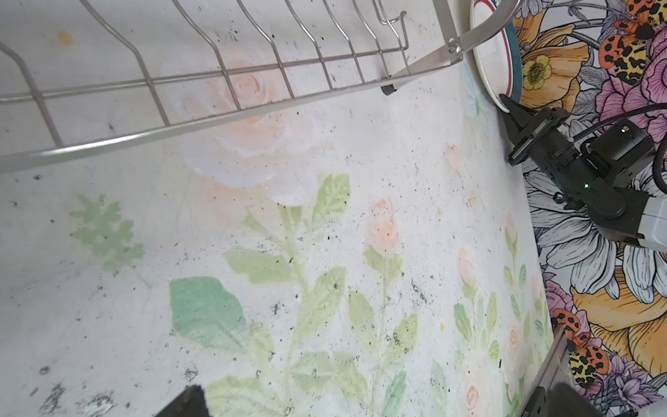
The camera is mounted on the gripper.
The spot at pixel <652, 331> or the spot at pixel <193, 261>, which one's closer?
spot at pixel <193, 261>

The spot at pixel <654, 342> or the spot at pixel <391, 26>, farther from camera?
spot at pixel <654, 342>

From the camera's point of view, is the spot at pixel <210, 398> or the spot at pixel <59, 411> farther away?
spot at pixel <210, 398>

Report the depth value at the spot at pixel <319, 4>. Use centimetres. Roughly is fine. Leave out the unit.
29

From the spot at pixel <654, 342>, how far is the spot at pixel <193, 261> in centimetres? Roughly is fine. Leave out the unit.
79

The spot at pixel <210, 398> is how far from the spot at pixel <391, 26> in centimetres? Roughly is fine. Leave out the unit.
34

Please determine how far apart the spot at pixel <652, 331> and the spot at pixel <59, 411> are. Use centimetres. Roughly is fine. Leave out the unit.
82

